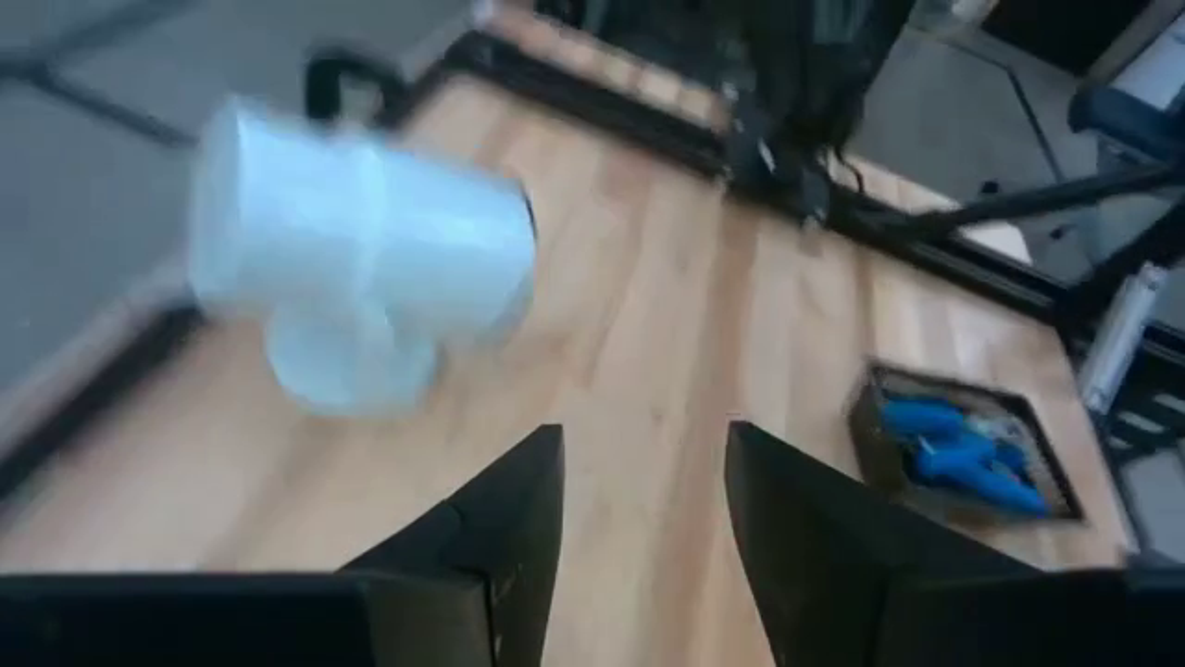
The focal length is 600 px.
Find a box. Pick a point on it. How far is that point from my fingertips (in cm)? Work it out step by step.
Where the fingertips would meet: pixel (652, 444), depth ≈ 11.0 cm
Box: pixel (891, 382), depth ≈ 47.3 cm
Ahead = object depth - fingertip depth = 47.3 - 11.0 = 36.3 cm
Right of the fingertips ≈ 22.3 cm
Down from the fingertips ≈ 1.5 cm
Total distance = √(ahead² + right² + down²) = √(36.3² + 22.3² + 1.5²) = 42.6 cm
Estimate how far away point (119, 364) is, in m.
0.342
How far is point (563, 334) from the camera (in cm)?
46.4
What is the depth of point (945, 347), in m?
0.591
